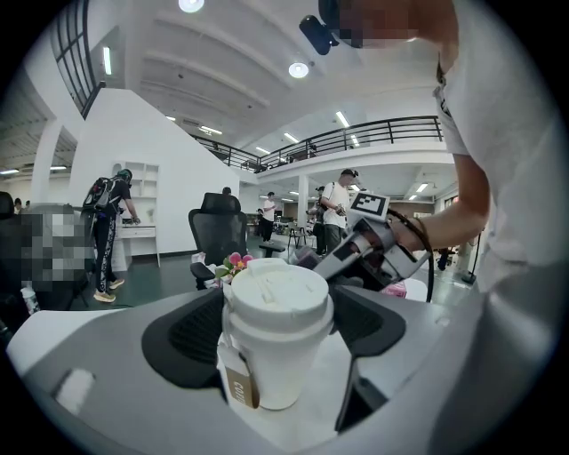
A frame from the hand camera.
Distance (the spot at pixel 250,137, the cup located at 271,298):
7.99 m
nearest pick (the spot at pixel 358,249, the cup located at 271,298):
the cup located at 271,298
camera-to-spot at pixel 183,282 distance:
1.60 m
farther one between the spot at pixel 193,283 and the spot at pixel 173,230:
the spot at pixel 173,230
closer: the spot at pixel 388,159 or the spot at pixel 328,276:
the spot at pixel 328,276
